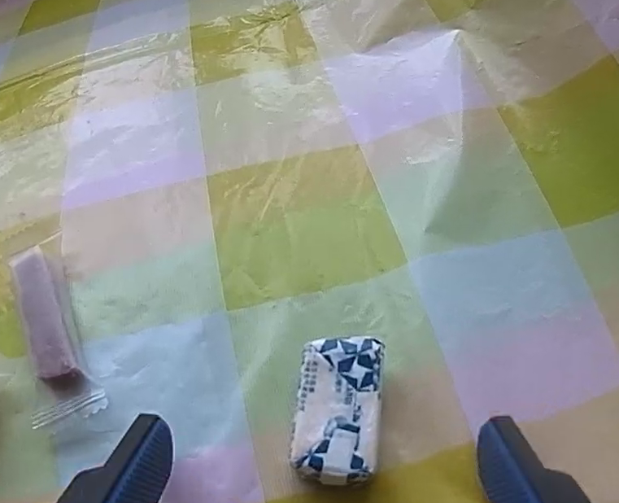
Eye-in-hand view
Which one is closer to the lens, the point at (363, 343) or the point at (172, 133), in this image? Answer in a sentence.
Comparing the point at (363, 343) with the point at (172, 133), the nearer to the camera is the point at (363, 343).
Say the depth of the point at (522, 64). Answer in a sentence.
Along the camera's viewing axis, the point at (522, 64) is 18.2 cm out.
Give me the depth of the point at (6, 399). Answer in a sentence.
The camera's distance to the point at (6, 399) comes out to 12.9 cm.
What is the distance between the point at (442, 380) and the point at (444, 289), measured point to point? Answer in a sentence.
A straight line from the point at (442, 380) to the point at (444, 289) would be 2.8 cm long.
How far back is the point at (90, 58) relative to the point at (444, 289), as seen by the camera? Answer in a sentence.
The point at (90, 58) is farther from the camera than the point at (444, 289) by 8.3 cm.
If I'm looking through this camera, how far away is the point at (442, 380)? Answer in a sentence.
The point at (442, 380) lies at roughly 12.9 cm from the camera.
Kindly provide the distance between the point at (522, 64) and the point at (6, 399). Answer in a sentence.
distance from the point at (522, 64) to the point at (6, 399) is roughly 22.3 cm
